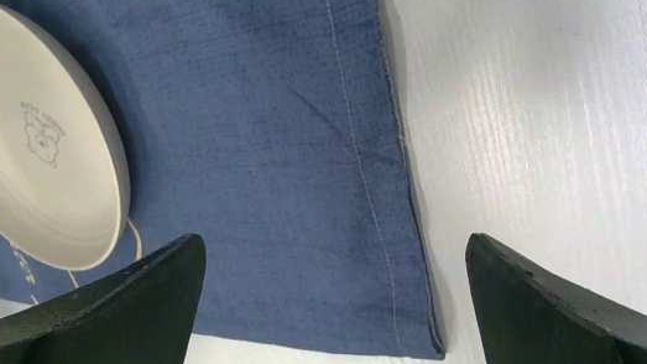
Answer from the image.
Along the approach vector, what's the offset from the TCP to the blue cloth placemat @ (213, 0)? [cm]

14.3 centimeters

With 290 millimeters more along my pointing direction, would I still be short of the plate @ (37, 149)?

no

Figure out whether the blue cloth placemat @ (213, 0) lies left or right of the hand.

left

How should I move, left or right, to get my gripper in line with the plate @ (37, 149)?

left

